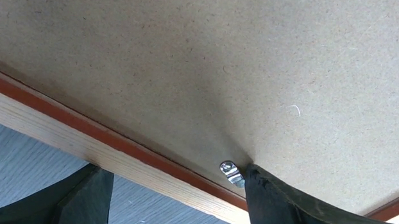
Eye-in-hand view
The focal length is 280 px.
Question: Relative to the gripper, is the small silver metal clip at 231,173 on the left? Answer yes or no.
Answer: No

